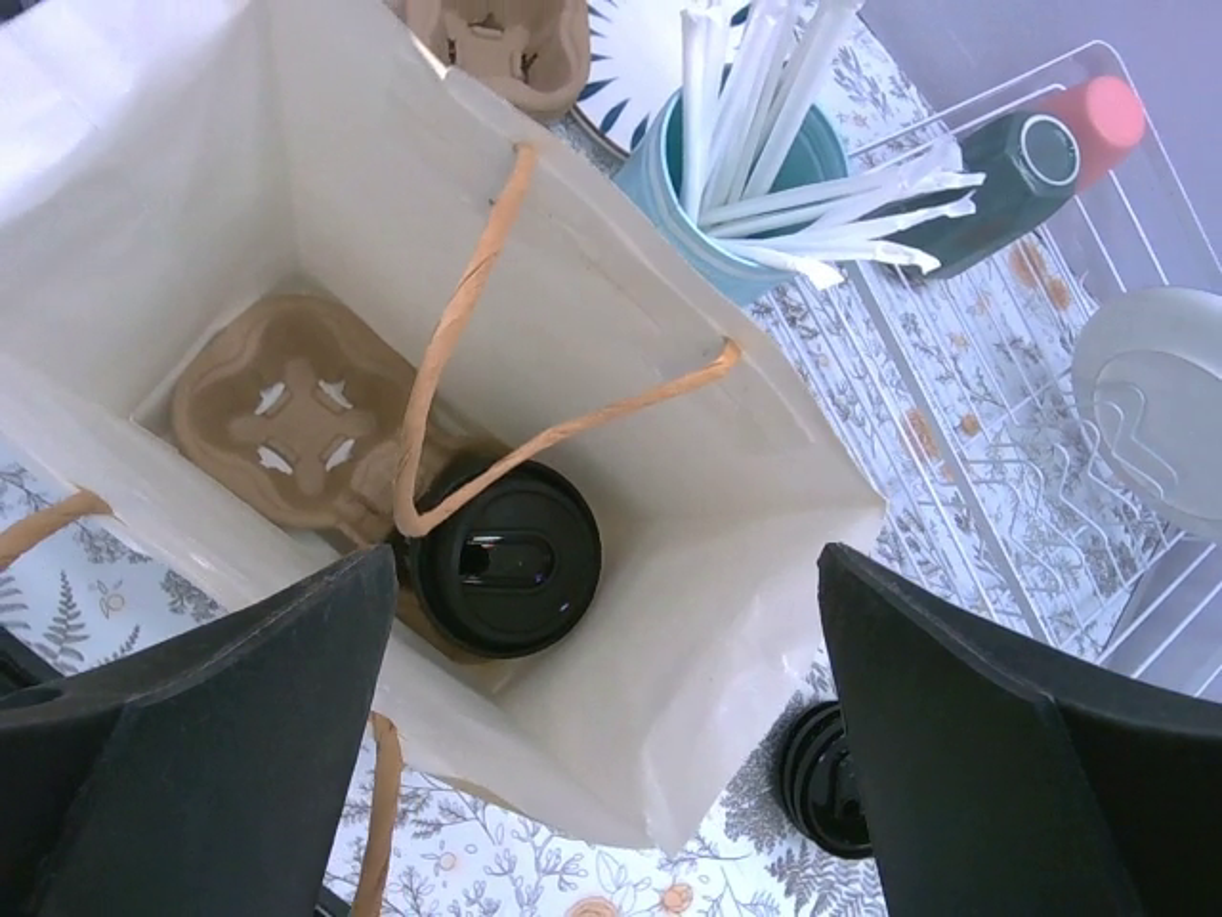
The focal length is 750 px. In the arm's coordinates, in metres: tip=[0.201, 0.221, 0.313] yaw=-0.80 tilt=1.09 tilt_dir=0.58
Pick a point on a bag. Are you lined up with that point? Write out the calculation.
Bag: at (214, 153)
Spot straight below the gripper: (466, 584)
Error right in the picture ≈ -0.092 m
Error up in the picture ≈ 0.119 m
Picture right, in the arm's axes = (cos(yaw), sin(yaw)) = (cos(-0.80), sin(-0.80)) = (0.697, -0.717)
Picture up, in the arm's axes = (-sin(yaw), cos(yaw)) = (0.717, 0.697)
Move = error right × picture right + error up × picture up = -0.092 × (0.697, -0.717) + 0.119 × (0.717, 0.697) = (0.021, 0.149) m
Target = tip + move = (0.201, 0.221) + (0.021, 0.149) = (0.222, 0.370) m
Distance to move = √(0.021² + 0.149²) = 0.150 m
Lined up (within 0.02 m)? 0.150 ≥ 0.02, so no
